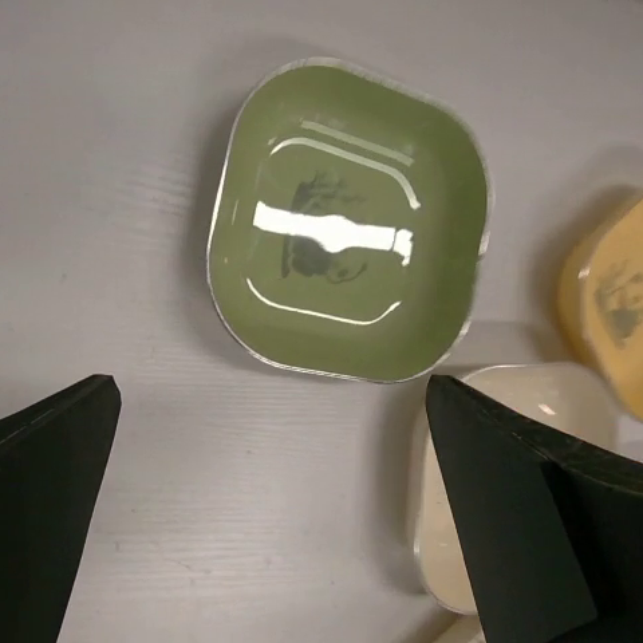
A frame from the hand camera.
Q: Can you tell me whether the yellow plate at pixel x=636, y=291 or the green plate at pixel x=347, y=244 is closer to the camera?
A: The green plate.
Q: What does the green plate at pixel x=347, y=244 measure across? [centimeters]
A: 14.4 centimeters.
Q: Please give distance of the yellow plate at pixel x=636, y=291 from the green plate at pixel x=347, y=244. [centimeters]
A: 23.4 centimeters.
